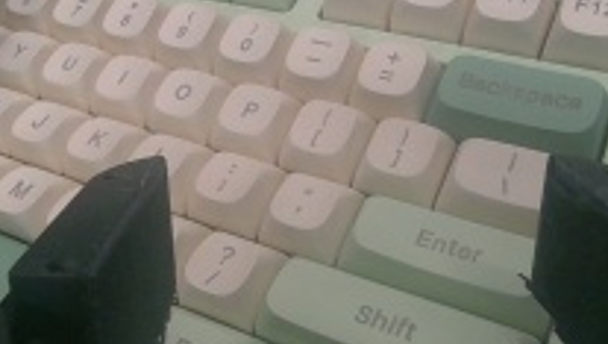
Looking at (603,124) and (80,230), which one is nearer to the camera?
(80,230)

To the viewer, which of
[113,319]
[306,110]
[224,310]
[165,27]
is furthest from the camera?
[165,27]

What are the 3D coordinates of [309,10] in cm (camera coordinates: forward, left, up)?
(17.1, -0.2, 4.2)

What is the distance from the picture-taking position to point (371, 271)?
12.3 cm

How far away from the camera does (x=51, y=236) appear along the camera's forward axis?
0.075 m

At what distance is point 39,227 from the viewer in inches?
5.61

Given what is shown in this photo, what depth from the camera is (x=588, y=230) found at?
3.26 inches

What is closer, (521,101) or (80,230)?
(80,230)

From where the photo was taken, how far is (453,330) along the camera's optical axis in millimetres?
110

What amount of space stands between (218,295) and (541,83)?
3.10 inches

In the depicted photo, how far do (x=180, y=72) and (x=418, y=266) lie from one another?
7.9 cm

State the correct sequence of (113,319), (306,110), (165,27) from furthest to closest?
(165,27), (306,110), (113,319)

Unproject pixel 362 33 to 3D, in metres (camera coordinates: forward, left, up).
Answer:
(0.161, -0.015, 0.034)

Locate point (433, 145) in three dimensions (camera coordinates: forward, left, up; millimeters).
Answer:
(132, -27, 5)

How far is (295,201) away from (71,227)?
0.061 meters

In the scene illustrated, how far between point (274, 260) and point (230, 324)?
15 mm

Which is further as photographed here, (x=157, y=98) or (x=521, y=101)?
(x=157, y=98)

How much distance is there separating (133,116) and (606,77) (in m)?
0.110

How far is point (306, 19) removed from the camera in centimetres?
17.0

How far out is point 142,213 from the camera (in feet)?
0.275

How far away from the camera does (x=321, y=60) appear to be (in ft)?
0.492

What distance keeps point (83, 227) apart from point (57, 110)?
9.6 centimetres

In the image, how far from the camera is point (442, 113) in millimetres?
137
